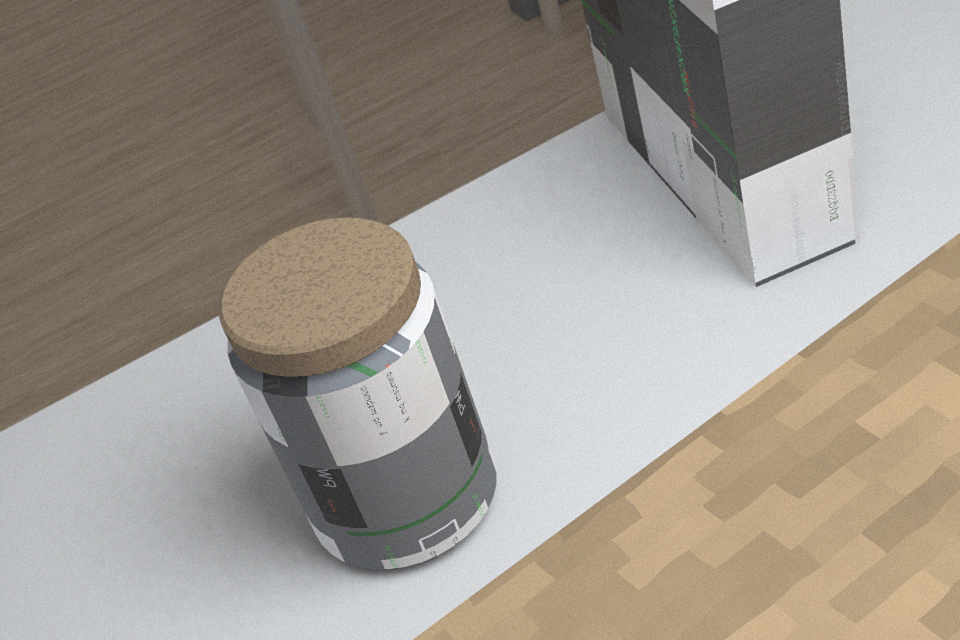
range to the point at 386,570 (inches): 22.6
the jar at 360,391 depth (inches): 19.8
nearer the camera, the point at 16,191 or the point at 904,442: point at 904,442
